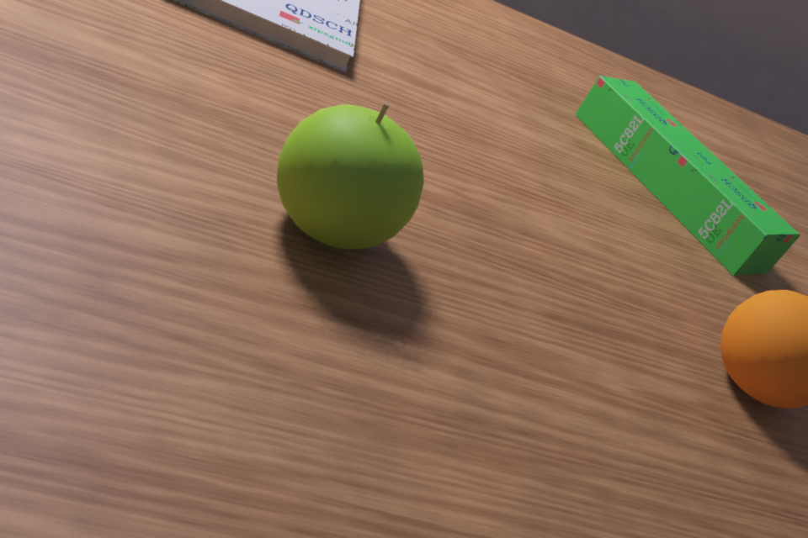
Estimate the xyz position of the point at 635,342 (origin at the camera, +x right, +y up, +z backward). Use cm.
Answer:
(12.6, -4.0, -49.9)

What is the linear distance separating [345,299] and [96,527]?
0.17 metres

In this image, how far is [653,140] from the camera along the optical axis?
26.17 inches

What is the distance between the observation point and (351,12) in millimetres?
647

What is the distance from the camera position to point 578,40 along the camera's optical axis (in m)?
0.88

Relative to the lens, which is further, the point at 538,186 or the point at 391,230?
the point at 538,186

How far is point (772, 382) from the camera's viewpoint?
478 mm

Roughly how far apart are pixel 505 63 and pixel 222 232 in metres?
0.39

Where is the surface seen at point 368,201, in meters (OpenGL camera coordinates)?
(-0.016, 0.030, -0.406)

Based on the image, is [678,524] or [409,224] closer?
[678,524]

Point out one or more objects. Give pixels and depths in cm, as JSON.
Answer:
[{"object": "box", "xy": [687, 177], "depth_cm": 64.4}]

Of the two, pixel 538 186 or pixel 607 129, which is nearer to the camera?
pixel 538 186

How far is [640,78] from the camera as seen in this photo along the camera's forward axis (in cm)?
86.8

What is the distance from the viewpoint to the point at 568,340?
1.550 ft

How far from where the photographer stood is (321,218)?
0.41 m

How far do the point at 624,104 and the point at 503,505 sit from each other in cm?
40.6

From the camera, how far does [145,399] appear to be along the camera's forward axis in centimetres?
32.5

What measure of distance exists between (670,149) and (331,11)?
0.842 feet
